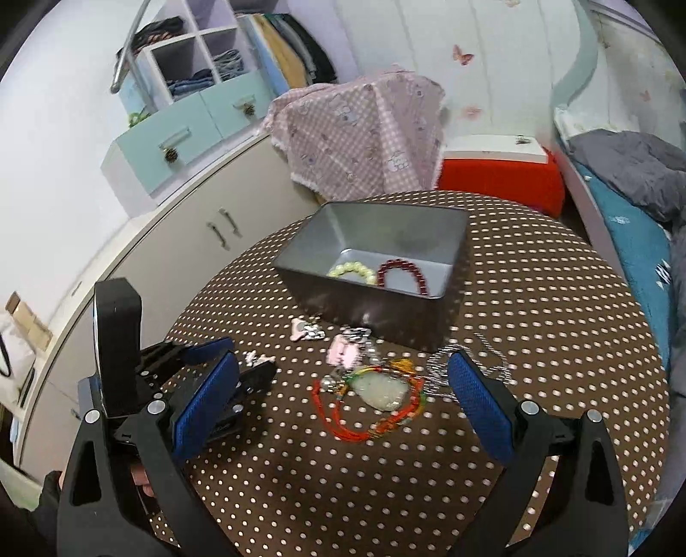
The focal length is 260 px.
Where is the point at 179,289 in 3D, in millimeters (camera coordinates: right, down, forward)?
(-497, 30, 704)

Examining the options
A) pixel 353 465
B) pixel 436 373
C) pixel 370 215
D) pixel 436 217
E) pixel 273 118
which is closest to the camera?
pixel 353 465

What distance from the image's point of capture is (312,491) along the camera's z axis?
13.8 centimetres

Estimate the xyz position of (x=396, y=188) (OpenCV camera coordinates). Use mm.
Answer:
(189, -314, 869)

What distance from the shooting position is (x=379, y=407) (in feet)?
0.547

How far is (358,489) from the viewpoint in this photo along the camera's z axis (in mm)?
132

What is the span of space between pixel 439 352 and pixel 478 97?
1534 millimetres

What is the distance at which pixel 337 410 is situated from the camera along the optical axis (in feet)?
0.586

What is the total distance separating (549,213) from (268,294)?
143.3cm

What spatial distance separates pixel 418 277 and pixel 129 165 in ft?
2.876

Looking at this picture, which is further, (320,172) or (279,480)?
(320,172)

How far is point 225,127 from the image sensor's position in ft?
2.748

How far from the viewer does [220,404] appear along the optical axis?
0.086m

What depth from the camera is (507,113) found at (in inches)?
40.99

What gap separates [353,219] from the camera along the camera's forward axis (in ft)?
0.850

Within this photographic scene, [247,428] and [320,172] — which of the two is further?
[320,172]

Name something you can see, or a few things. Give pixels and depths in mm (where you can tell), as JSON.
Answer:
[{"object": "grey tin", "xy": [455, 240]}, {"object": "box", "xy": [377, 262], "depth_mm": 274}, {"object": "table", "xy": [535, 300], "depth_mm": 182}, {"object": "red cord jade pendant", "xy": [382, 392]}]

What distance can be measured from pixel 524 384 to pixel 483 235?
16.4cm
